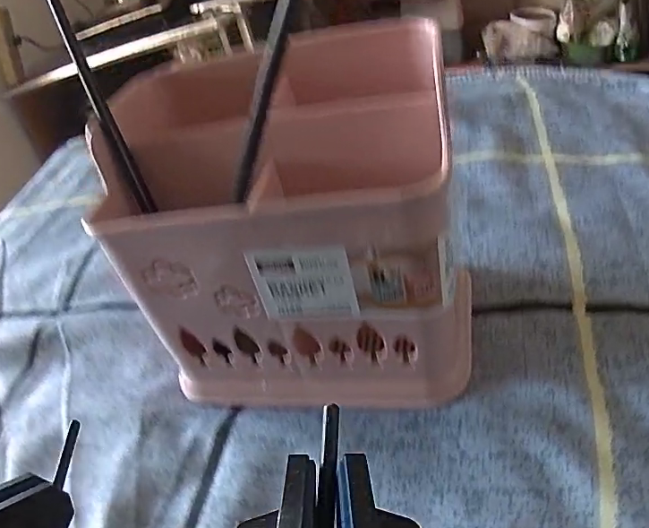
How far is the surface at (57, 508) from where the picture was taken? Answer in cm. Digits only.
15.2
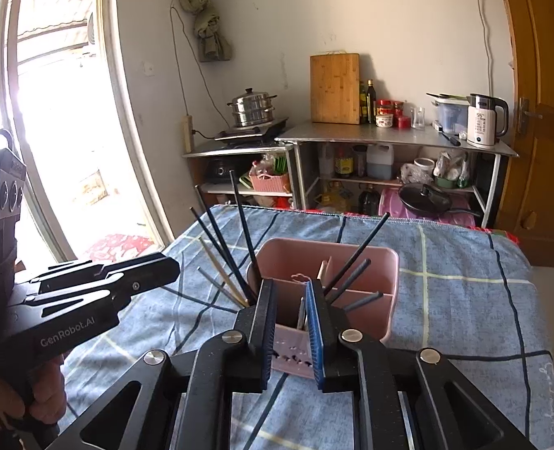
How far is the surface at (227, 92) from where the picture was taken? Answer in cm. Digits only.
168.1
